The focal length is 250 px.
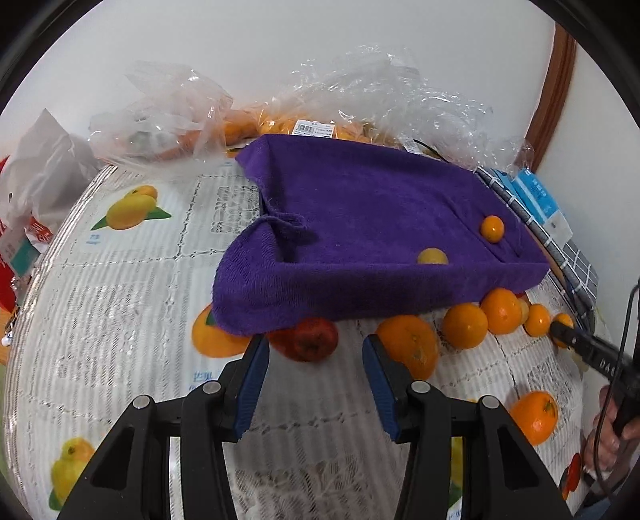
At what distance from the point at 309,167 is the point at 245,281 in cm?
18.4

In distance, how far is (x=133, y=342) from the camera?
115mm

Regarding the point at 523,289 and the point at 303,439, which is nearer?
the point at 303,439

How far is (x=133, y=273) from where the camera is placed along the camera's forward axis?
14.4 cm

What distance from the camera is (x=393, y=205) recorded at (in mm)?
243

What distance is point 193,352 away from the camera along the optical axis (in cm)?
12.2

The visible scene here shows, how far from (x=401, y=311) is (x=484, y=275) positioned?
0.252 feet

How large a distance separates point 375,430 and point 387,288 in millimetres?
82

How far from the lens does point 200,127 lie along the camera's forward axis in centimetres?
19.2

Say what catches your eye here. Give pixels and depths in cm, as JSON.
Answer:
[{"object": "large orange", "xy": [412, 348], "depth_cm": 11.4}, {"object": "red apple", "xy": [310, 340], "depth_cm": 12.6}]

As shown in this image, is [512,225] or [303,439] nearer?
[303,439]

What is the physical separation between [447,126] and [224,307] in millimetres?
511

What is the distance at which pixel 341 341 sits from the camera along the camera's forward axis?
144 mm

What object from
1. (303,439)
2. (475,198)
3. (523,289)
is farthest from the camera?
(475,198)

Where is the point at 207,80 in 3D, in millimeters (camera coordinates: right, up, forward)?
(-129, 235, 200)

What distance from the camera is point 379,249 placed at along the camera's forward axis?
0.195 m

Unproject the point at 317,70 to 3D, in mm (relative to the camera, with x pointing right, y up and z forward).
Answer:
(2, 342, 300)

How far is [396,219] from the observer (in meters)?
0.229
